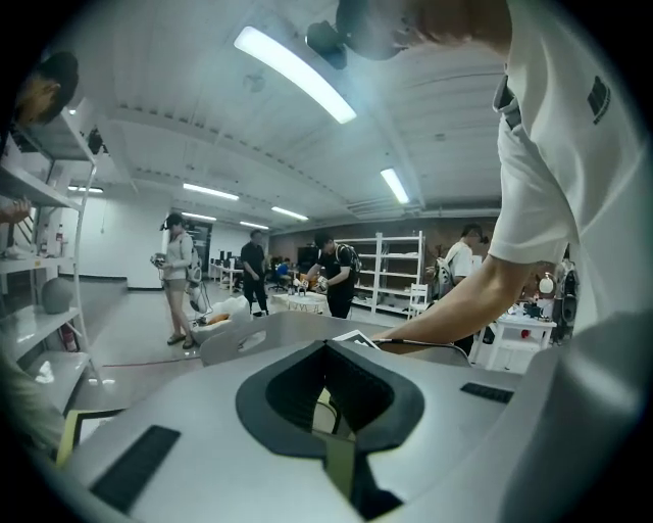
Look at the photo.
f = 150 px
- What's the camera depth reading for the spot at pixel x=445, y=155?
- Maybe 1.77 meters.
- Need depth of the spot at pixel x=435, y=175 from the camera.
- Approximately 2.30 meters.
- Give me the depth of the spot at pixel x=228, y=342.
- It's roughly 0.23 meters from the lens.
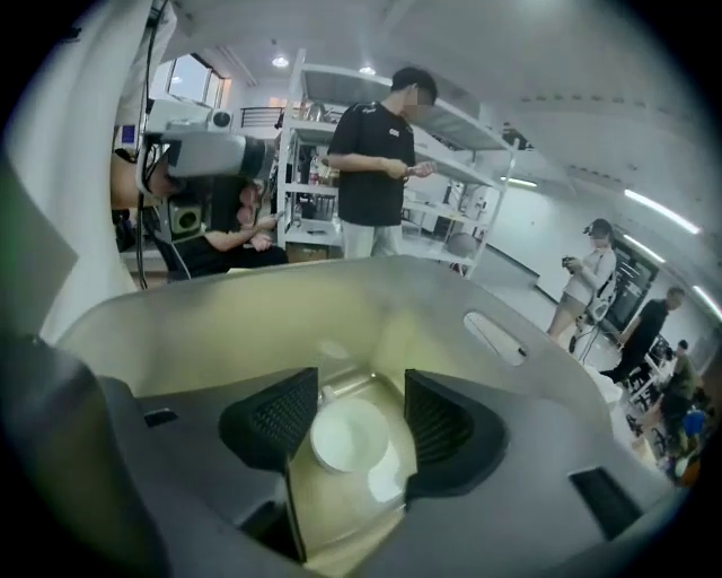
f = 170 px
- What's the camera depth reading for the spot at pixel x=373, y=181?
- Maybe 0.85 meters.
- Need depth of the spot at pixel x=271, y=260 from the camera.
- Approximately 1.09 meters.
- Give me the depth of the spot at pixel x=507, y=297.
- It's roughly 2.62 meters from the lens.
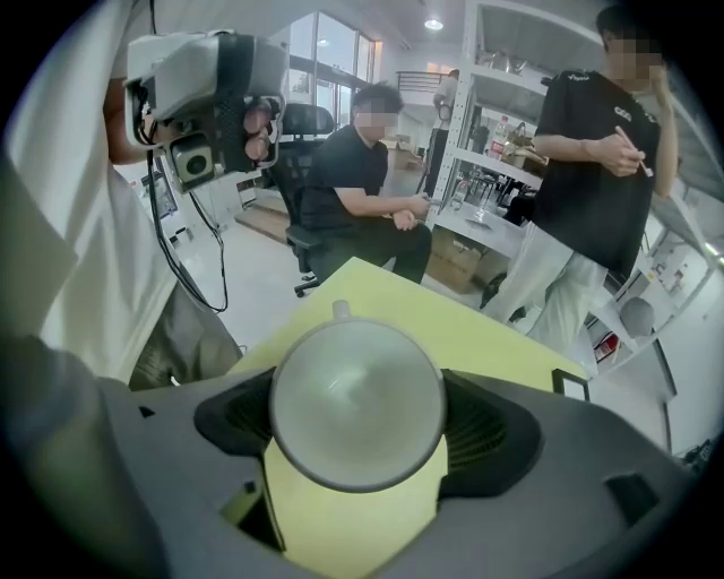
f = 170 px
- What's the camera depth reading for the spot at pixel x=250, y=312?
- Maybe 1.19 meters.
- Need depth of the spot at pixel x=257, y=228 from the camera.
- Approximately 1.89 meters.
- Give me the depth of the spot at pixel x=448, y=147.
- It's roughly 0.63 meters from the lens.
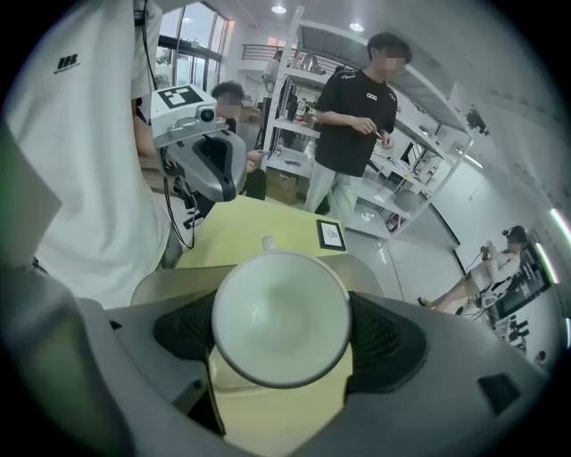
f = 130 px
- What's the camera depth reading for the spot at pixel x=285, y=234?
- Maybe 0.55 meters.
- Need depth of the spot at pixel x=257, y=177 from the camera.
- Approximately 1.19 meters.
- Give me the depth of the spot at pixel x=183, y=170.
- It's roughly 0.12 meters from the lens.
